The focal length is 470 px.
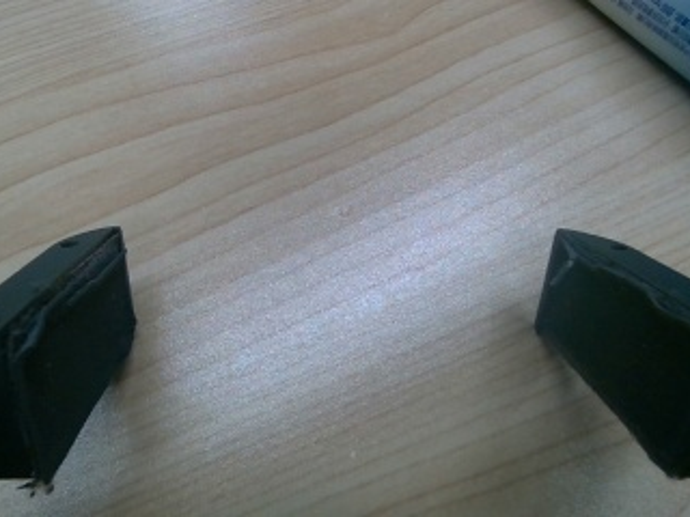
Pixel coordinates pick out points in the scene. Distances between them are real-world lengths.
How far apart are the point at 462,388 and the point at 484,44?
103mm

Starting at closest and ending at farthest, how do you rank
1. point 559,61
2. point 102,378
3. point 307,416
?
point 102,378, point 307,416, point 559,61

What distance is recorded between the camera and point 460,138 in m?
0.129

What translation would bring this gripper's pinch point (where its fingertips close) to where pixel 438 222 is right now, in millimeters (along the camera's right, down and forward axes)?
(22, -15, 5)

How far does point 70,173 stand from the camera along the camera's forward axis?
113 millimetres

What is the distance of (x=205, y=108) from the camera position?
0.125 metres

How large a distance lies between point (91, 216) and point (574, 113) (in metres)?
0.133

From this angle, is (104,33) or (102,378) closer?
(102,378)

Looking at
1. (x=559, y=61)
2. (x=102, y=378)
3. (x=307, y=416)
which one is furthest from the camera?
(x=559, y=61)

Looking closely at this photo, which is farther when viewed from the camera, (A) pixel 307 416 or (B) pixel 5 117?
(B) pixel 5 117

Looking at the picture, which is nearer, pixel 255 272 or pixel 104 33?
pixel 255 272

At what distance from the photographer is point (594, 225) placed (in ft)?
0.403

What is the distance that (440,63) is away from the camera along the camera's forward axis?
0.139 metres

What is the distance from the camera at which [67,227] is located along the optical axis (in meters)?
0.107

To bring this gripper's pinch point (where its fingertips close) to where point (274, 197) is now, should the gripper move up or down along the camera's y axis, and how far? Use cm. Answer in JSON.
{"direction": "up", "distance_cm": 2.2}

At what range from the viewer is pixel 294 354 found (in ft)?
0.334

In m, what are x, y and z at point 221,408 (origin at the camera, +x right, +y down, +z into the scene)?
(-0.026, 0.031, 0.096)

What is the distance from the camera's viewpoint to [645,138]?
0.445 ft

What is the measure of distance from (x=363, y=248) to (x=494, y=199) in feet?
0.122

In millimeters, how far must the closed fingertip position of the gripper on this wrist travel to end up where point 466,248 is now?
30

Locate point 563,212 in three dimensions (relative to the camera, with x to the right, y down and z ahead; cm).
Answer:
(5.5, -1.2, 12.3)

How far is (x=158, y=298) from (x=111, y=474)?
37 millimetres

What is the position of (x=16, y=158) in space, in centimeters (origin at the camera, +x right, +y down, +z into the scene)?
(-8.5, -2.6, 11.3)

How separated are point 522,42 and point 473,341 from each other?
9.6cm

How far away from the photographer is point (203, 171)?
0.384ft

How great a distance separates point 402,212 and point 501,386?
0.046 meters

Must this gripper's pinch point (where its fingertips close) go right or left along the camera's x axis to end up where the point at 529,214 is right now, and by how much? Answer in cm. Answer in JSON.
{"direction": "right", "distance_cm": 4.6}
